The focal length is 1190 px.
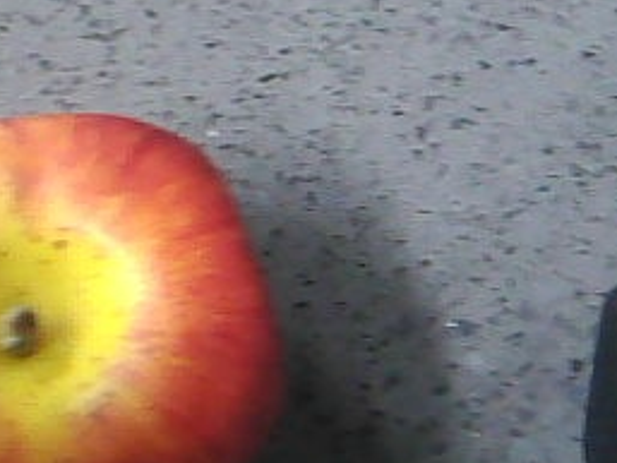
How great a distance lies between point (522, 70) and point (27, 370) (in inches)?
5.10

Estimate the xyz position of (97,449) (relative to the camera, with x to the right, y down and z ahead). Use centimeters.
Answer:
(-2.7, 2.8, 15.4)

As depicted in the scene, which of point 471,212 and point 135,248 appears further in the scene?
point 471,212

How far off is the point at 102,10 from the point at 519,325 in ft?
0.337

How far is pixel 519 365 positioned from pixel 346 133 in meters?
0.055

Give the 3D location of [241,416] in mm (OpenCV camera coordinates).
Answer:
(-9, 24, 162)

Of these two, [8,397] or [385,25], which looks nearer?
[8,397]

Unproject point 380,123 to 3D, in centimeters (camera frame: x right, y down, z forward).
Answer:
(1.4, -2.2, 23.9)

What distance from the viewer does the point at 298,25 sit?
0.242 m

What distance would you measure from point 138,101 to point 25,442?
0.095m

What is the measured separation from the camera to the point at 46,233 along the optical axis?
162 millimetres

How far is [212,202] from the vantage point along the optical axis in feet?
0.547

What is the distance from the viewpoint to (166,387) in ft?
0.516

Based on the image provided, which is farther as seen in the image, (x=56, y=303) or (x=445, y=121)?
(x=445, y=121)

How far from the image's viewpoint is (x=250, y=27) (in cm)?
24.0

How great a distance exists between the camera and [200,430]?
15.8 cm

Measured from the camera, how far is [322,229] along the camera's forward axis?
23.2cm

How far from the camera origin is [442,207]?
23.6 cm

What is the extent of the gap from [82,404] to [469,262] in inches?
3.92

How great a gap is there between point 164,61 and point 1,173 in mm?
80

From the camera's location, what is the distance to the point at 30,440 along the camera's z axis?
15.4cm
